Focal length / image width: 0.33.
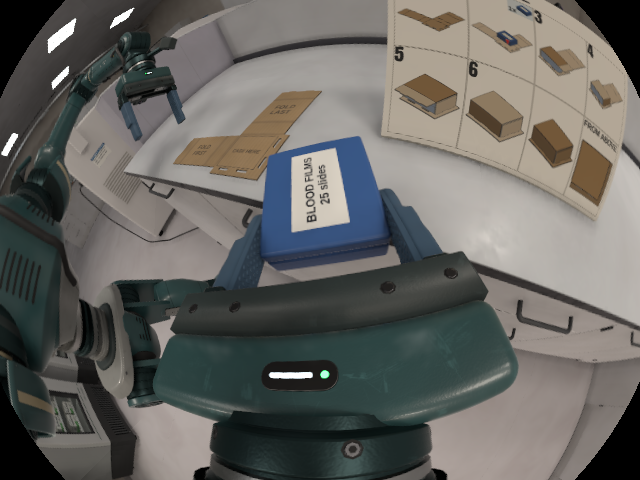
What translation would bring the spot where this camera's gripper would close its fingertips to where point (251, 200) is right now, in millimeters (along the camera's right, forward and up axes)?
(-96, 126, 35)

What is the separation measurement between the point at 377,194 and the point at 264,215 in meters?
0.077

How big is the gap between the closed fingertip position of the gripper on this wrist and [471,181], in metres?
0.208

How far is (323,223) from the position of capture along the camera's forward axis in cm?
12.7

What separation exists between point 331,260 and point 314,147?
9.3 centimetres

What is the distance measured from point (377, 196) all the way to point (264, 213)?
0.076m

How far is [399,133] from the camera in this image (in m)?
0.255

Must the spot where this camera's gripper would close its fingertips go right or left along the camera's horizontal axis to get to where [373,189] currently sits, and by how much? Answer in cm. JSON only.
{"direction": "right", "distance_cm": 3.3}

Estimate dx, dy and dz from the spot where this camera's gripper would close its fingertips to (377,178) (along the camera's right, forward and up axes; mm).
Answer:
(68, 91, 55)

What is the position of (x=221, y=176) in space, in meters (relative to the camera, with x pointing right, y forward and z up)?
(-0.163, 0.312, 0.105)

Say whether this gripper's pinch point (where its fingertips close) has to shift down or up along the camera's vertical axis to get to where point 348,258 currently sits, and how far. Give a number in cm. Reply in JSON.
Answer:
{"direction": "down", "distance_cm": 3.2}

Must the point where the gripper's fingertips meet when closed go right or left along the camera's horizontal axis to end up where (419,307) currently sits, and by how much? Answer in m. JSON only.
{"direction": "right", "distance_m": 0.025}

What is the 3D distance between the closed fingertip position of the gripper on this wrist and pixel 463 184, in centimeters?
19.4

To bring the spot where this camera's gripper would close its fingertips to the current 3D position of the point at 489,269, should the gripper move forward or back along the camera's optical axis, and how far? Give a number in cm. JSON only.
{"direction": "forward", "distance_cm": 1.9}

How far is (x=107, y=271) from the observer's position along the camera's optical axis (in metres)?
1.696

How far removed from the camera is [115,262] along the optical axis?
1.706 metres

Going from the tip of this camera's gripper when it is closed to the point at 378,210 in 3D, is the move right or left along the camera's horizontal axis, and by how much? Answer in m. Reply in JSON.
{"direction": "right", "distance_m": 0.034}

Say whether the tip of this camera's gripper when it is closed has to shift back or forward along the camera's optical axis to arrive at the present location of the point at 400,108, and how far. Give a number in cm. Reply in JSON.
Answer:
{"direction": "forward", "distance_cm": 8.2}

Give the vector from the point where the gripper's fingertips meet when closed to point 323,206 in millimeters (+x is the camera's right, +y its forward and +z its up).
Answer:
(1, -19, 2)

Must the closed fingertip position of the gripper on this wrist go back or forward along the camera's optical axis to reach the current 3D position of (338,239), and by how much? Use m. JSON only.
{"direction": "back", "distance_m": 0.030}
